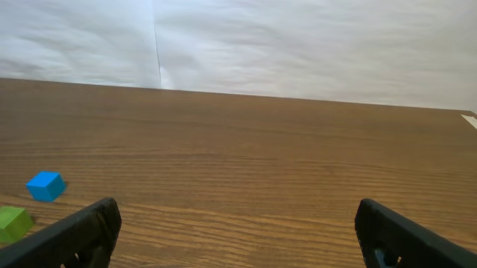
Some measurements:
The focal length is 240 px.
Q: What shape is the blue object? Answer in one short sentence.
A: The blue object is a cube.
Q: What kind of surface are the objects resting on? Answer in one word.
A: Table
Q: To aim at the green cube at x=13, y=222, where should the TCP go, across and up or down in centimeters?
A: left by 23.7, then down by 12.7
Q: How far must the arm move sideways so the gripper is aligned with the blue cube at x=45, y=184 in centimeters?
A: left by 24.4
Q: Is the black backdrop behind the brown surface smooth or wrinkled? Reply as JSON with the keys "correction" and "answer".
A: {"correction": "The backdrop is white, not black.", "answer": "It looks slightly wrinkled."}
Q: Would a 6.5 cm advance of the TCP along its approach vector fall short of the blue cube at x=45, y=184? (Y/N)
A: Y.
